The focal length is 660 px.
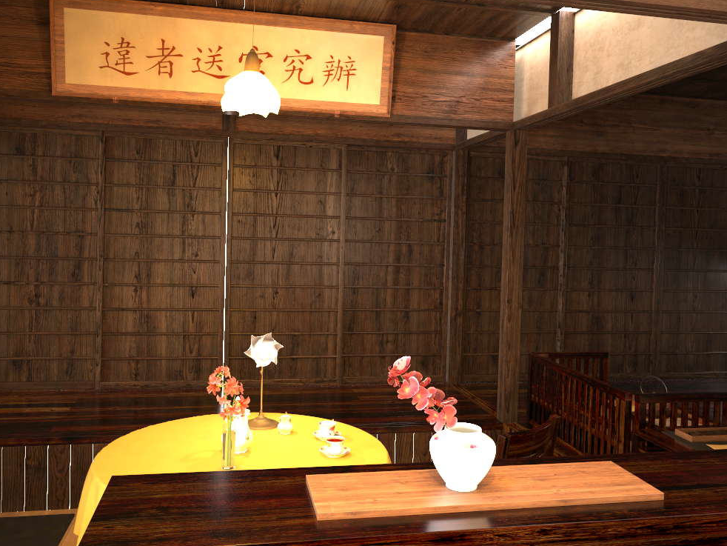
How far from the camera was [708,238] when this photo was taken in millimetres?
6117

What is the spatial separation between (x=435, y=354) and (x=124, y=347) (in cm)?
255

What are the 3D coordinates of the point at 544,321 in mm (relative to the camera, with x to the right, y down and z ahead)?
(1619, 429, 5887)

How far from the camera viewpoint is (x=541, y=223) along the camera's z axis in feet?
19.0

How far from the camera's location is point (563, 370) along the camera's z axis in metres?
3.96

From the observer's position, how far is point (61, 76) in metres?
3.81

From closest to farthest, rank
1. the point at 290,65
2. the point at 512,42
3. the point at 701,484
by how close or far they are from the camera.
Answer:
the point at 701,484 → the point at 290,65 → the point at 512,42

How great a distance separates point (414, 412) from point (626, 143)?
3.16 meters

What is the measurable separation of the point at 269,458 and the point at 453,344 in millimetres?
2959

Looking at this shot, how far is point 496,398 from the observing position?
17.1 feet

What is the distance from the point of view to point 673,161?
5964 millimetres

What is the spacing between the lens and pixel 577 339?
591 centimetres

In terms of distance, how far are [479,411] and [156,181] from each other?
3.02 m

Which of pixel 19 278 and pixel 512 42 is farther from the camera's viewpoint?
pixel 19 278

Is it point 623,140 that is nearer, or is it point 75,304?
point 75,304

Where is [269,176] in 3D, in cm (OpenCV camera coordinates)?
(-76, -78, 528)

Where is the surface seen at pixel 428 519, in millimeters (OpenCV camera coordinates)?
(168, 640, 1728)

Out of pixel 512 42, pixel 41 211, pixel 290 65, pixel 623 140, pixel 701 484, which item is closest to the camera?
pixel 701 484

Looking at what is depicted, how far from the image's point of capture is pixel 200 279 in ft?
17.1

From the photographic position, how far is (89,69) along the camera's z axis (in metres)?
3.83

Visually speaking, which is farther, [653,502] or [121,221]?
[121,221]

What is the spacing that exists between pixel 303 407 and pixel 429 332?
55.3 inches

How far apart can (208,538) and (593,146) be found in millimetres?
5167
